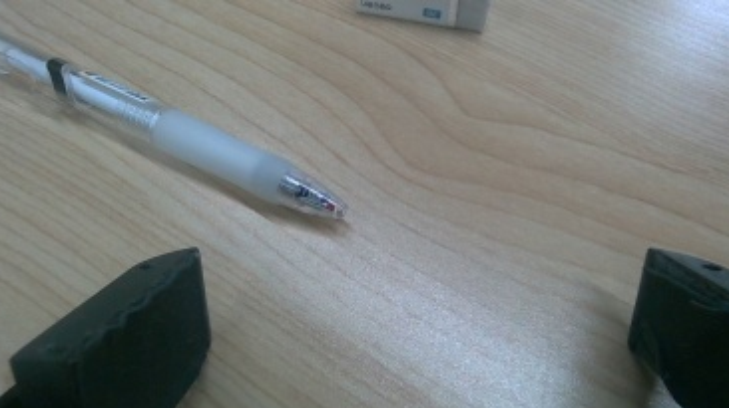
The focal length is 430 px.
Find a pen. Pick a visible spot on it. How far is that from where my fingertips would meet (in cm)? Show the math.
Where the fingertips would meet: pixel (413, 271), depth ~ 11.2 cm
Pen: pixel (180, 134), depth ~ 11.1 cm
Ahead = object depth - fingertip depth = 11.1 - 11.2 = -0.1 cm
Right of the fingertips ~ -6.0 cm
Down from the fingertips ~ -3.5 cm
Straight-line distance = sqrt(ahead**2 + right**2 + down**2) = sqrt((-0.1)**2 + (-6.0)**2 + (-3.5)**2) = 6.9 cm
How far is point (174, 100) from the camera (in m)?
0.129
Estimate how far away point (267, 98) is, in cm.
12.9
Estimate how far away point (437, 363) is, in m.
0.094
